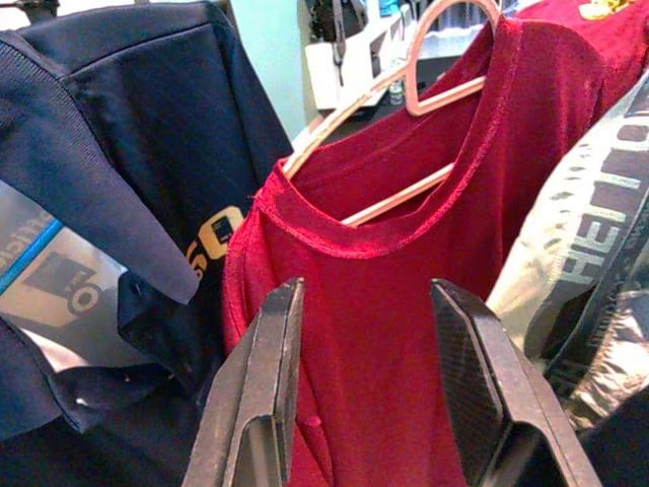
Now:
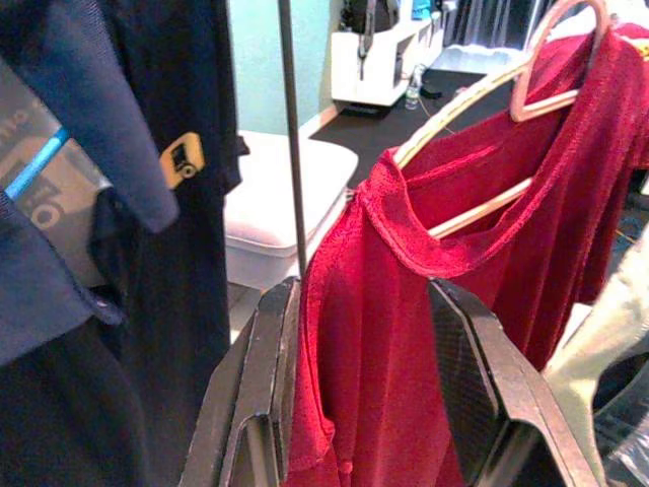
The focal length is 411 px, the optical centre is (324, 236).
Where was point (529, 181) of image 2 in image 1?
[452, 164]
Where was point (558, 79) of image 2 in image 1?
[459, 70]
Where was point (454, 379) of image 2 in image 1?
on the gripper
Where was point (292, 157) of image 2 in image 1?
hidden
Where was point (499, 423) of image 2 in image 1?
on the gripper
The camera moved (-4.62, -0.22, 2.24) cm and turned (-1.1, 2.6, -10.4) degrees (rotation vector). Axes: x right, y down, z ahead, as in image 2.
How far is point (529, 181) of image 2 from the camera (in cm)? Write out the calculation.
Same point in image 1: (452, 164)
Lens distortion: small
With the camera's turn undone = (452, 164) rotated by (1.1, -2.6, 10.4) degrees = (444, 179)
Parallax in x = 444 - 529 = -85 px
Pixels from centre = 444 - 324 = 120 px
Depth = (focal length * move right - pixels from centre * move ahead) / parallax = (411 * (-4.62) - 120 * 2.24) / (-85) = (-1898.82 - 268.8) / (-85) = -2167.62 / (-85) = 25.5 cm
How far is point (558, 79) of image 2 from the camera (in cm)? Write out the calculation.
Same point in image 1: (459, 70)
Lens distortion: small
With the camera's turn undone = (459, 70) rotated by (1.1, -2.6, 10.4) degrees = (468, 89)
Parallax in x = 468 - 558 = -90 px
Pixels from centre = 468 - 324 = 144 px
Depth = (focal length * move right - pixels from centre * move ahead) / parallax = (411 * (-4.62) - 144 * 2.24) / (-90) = (-1898.82 - 322.56) / (-90) = -2221.38 / (-90) = 24.7 cm
